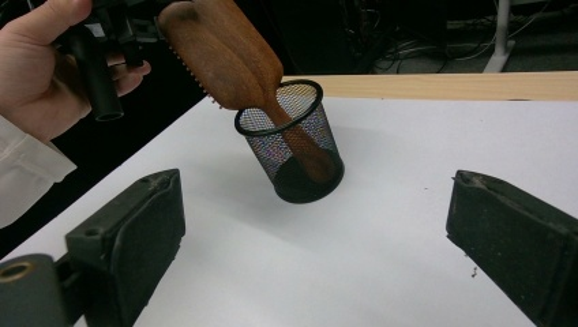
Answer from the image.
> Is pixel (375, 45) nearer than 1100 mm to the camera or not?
no
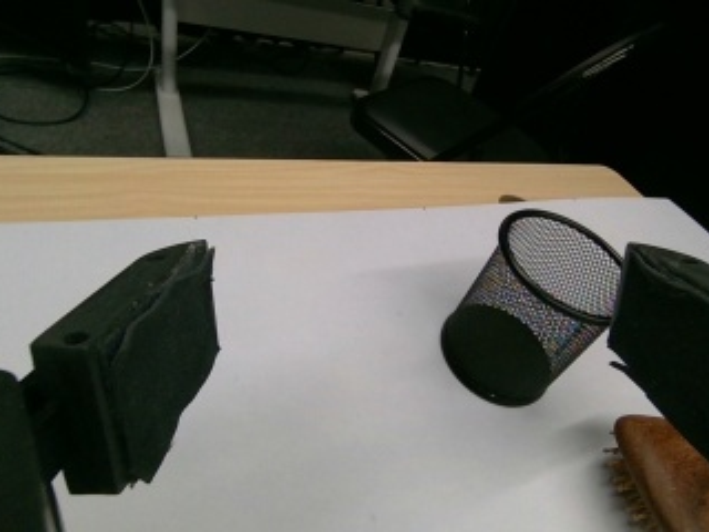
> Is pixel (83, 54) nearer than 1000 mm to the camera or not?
no
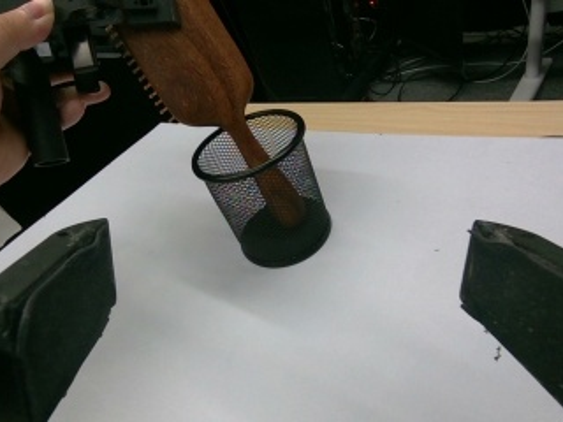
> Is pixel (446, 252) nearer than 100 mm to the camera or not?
no
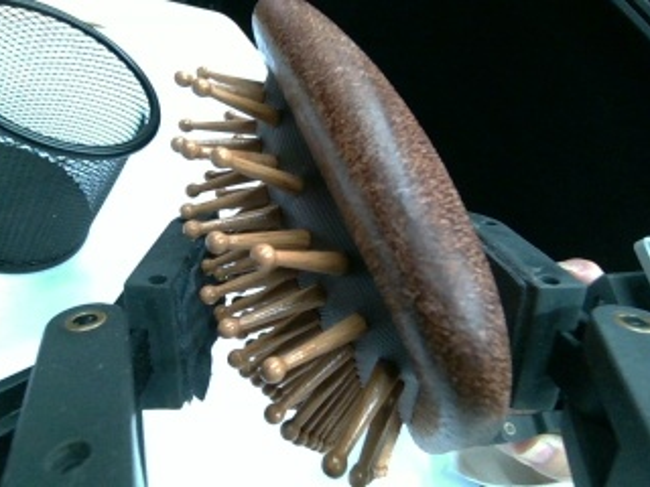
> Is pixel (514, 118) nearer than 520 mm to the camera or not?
no
